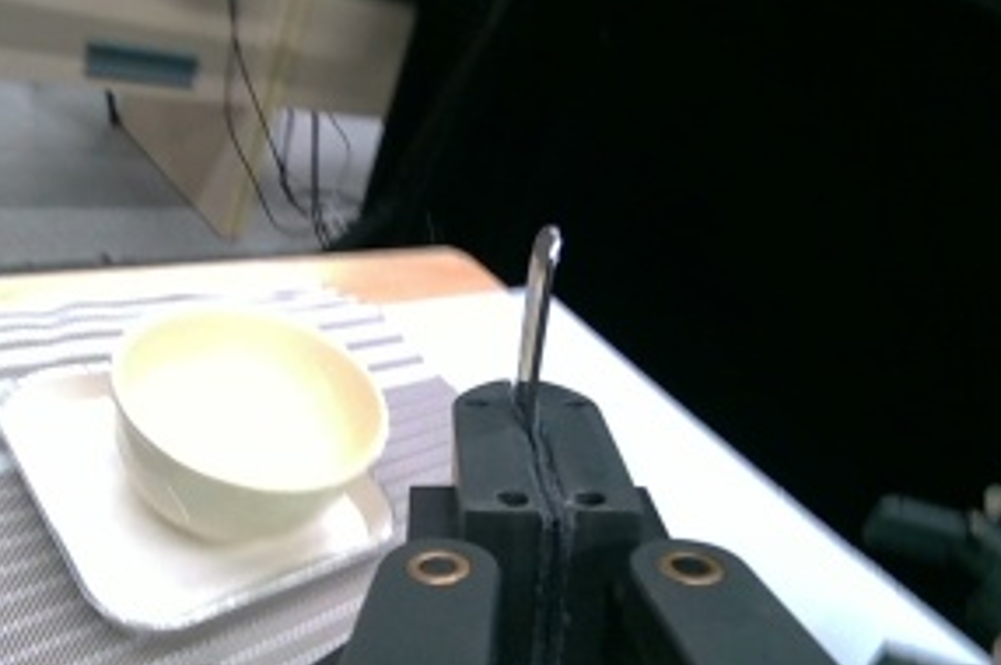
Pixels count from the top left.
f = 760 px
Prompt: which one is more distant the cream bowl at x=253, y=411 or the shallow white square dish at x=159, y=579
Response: the cream bowl

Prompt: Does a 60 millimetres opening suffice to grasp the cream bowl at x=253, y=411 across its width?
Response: no

